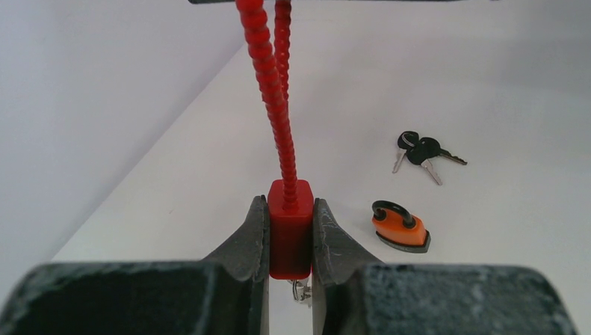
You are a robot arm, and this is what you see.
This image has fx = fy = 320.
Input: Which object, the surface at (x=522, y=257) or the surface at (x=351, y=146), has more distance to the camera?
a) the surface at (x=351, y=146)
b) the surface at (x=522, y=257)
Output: a
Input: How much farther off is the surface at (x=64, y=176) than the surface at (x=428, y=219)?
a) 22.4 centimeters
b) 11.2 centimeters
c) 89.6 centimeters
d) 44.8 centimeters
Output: a
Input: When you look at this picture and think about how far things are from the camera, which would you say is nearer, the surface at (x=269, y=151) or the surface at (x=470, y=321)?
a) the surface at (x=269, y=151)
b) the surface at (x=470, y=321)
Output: b
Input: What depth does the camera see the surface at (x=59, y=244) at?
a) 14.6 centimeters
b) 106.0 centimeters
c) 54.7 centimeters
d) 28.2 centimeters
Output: c
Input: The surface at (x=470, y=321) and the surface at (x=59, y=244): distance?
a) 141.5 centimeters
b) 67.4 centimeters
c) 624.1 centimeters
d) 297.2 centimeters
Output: b
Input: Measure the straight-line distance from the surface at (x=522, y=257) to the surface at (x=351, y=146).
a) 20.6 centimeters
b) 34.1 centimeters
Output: a
